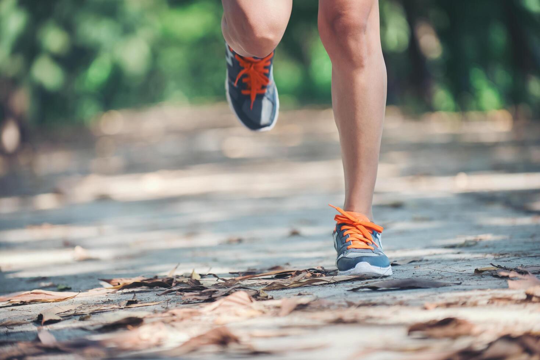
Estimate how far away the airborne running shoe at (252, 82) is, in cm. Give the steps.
Opposite edges: (226, 44), (271, 129)
Actual size parallel to the image plane ≈ 19.7 cm
Size in the image = √((271 - 226)² + (129 - 44)²) = 96 px
Focal length ≈ 1780 px
Distance from the camera = focal length · actual size / size in the image = 1780 · 19.7 / 96 = 365.3 cm
